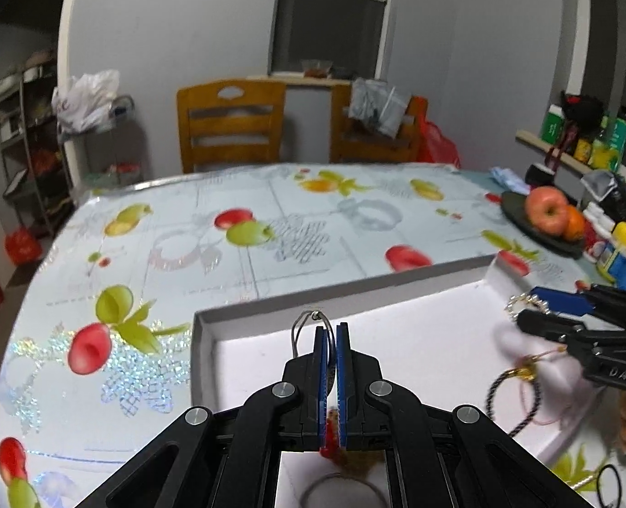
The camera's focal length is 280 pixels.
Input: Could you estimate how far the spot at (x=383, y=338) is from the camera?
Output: 0.213 meters.
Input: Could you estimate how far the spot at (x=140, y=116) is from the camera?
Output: 0.910 meters.
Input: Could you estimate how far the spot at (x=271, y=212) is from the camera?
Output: 0.367 meters.
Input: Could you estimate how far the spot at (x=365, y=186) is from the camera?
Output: 0.455 meters.
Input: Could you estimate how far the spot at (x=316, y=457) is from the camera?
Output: 0.136 meters.
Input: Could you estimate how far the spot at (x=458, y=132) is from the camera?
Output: 1.156 meters.
